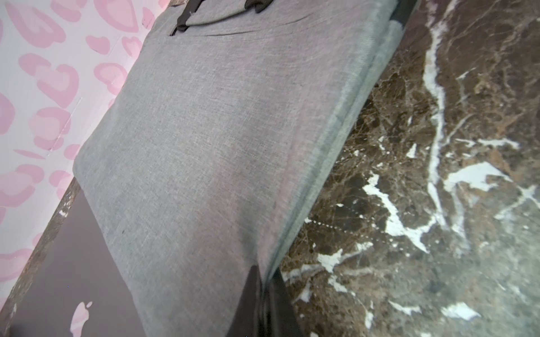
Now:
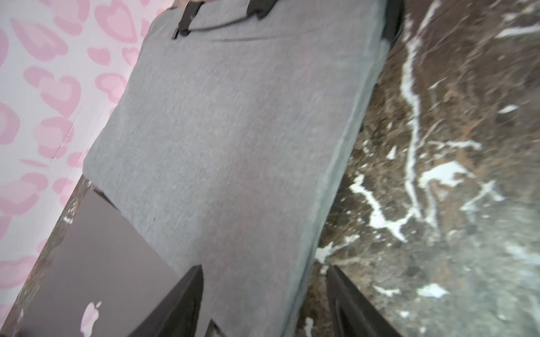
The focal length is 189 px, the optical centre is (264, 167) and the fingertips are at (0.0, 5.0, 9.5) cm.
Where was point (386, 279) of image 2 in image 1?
[404, 294]
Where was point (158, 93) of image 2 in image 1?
[148, 91]
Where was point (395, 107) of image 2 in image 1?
[417, 99]
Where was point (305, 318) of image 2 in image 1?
[310, 333]
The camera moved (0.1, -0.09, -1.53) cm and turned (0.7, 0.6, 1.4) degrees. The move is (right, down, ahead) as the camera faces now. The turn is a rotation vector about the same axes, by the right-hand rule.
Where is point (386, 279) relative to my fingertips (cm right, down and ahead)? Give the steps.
In image 1: (404, 294)
Lens distortion: small
Corrected for the turn = (404, 294) rotated by (-0.7, -0.6, -1.4) degrees = (405, 293)
Shift in x = 405 − 386 = 19 px
Pixels from centre = 405 − 264 = 141 px
Depth = (focal length × move right − pixels from centre × move ahead) / shift = (189 × 0.1 − 141 × (-1.53)) / 19 = (18.9 − (-215.73)) / 19 = 234.63 / 19 = 12.3 cm
Right of the camera ≈ 8.0 cm
Down from the camera ≈ 6.8 cm
From the fingertips = (right, down, depth) − fingertips = (8.0, 6.8, 12.3) − (0.0, 5.0, 9.5) = (8.0, 1.8, 2.8) cm
Would the fingertips close on that exact spot? no
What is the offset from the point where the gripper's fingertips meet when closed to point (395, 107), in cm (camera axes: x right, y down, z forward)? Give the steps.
In image 1: (417, 99)
Lens distortion: small
Corrected for the turn = (417, 99) rotated by (-0.7, -0.6, -1.4) degrees = (411, 99)
Shift in x = 411 − 395 = 16 px
Pixels from centre = 411 − 264 = 147 px
Depth = (focal length × move right − pixels from centre × move ahead) / shift = (189 × 0.1 − 147 × (-1.53)) / 16 = (18.9 − (-224.91)) / 16 = 243.81 / 16 = 15.2 cm
Right of the camera ≈ 10.6 cm
Down from the camera ≈ -4.6 cm
From the fingertips = (right, down, depth) − fingertips = (10.6, -4.6, 15.2) − (0.0, 5.0, 9.5) = (10.6, -9.6, 5.7) cm
Would the fingertips close on that exact spot? no
